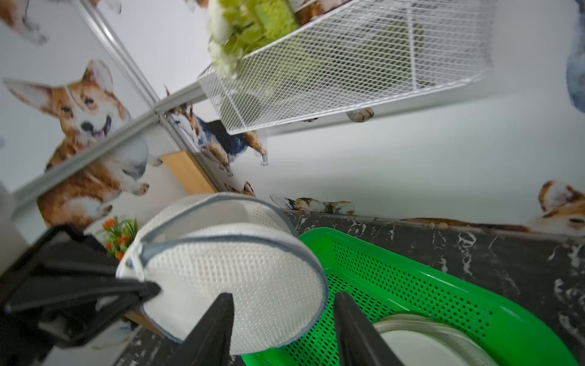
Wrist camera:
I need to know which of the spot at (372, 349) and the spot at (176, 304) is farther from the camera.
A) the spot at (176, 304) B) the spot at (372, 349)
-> A
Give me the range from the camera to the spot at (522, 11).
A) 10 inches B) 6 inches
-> A
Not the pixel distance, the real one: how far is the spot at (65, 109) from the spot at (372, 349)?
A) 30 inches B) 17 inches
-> A
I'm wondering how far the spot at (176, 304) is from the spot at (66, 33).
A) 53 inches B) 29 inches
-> B
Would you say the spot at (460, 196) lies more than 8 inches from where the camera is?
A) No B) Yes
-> B
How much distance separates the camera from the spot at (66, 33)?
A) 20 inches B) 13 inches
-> A
